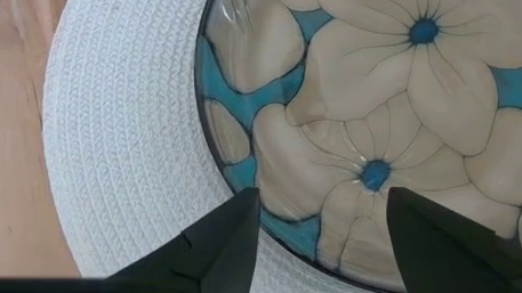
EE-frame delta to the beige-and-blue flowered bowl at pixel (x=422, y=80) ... right: 0.06 metres; up: 0.02 metres; forward: 0.10 metres
